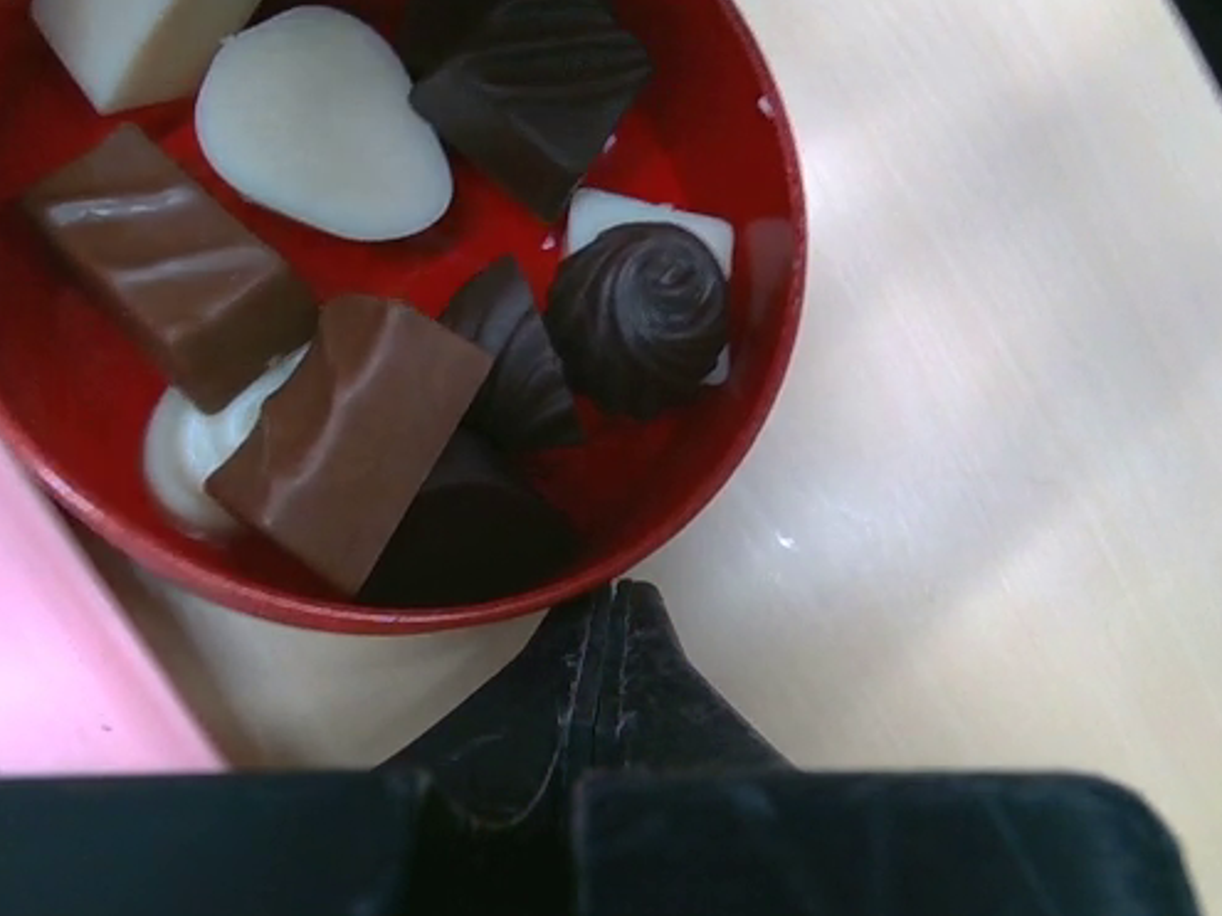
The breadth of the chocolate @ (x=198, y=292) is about 2 cm.
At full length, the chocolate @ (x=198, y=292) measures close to 3 cm.
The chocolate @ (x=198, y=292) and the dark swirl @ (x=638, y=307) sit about 6 cm from each other.
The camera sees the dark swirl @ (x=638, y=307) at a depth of 13 cm.
